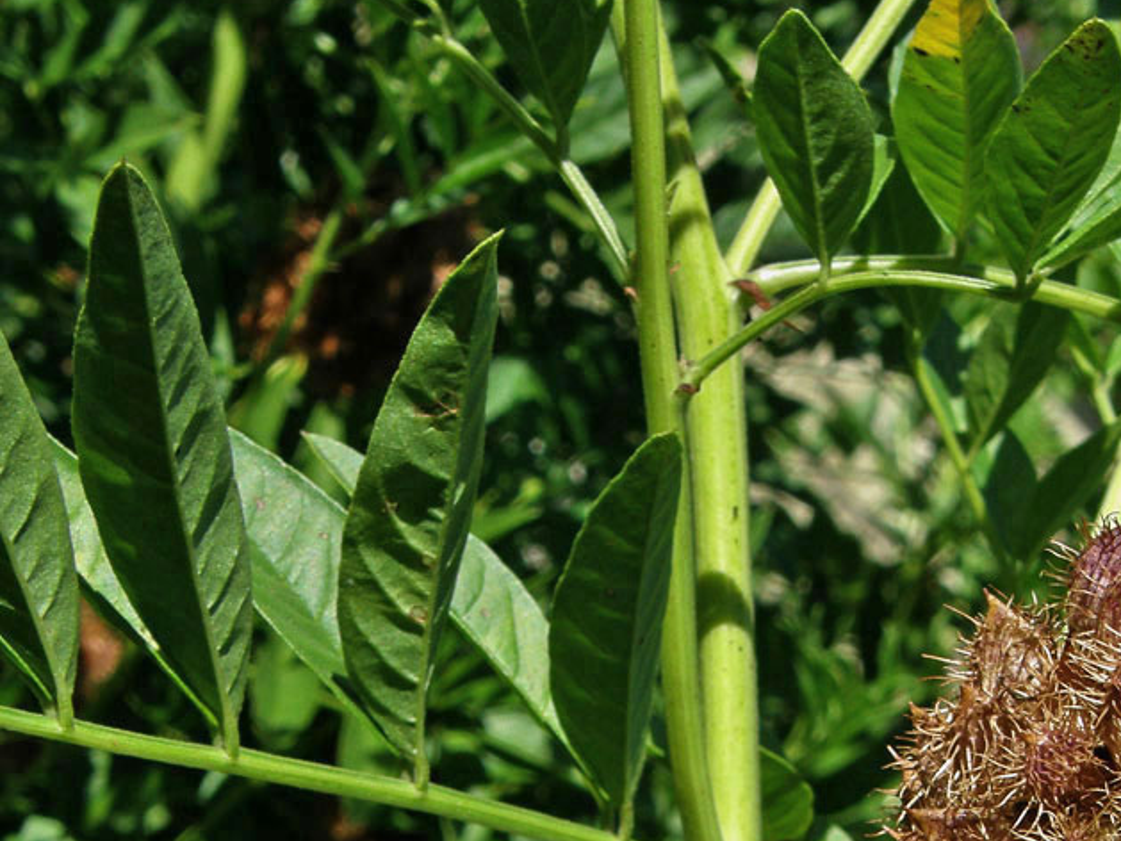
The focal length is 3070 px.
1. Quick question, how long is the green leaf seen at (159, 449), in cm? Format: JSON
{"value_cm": 3.7}
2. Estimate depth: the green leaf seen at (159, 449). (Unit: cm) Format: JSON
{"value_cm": 19.4}
